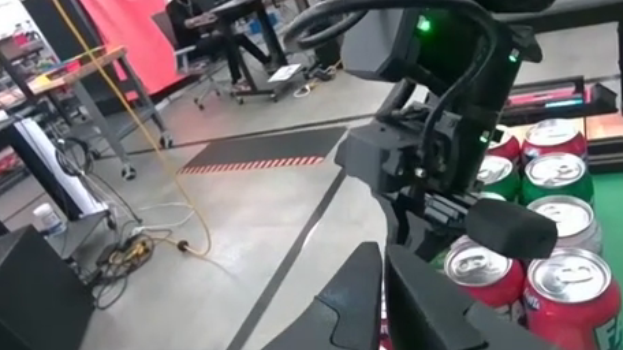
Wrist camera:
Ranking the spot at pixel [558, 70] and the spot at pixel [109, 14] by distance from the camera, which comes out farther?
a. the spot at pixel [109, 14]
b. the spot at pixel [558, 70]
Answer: a. the spot at pixel [109, 14]
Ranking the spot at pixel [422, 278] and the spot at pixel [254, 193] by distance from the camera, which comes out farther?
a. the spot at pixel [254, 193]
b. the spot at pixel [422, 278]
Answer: a. the spot at pixel [254, 193]
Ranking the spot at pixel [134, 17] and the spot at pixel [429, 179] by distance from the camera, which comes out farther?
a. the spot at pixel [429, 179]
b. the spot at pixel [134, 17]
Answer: b. the spot at pixel [134, 17]
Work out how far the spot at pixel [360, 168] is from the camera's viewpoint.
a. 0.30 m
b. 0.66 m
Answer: a. 0.30 m
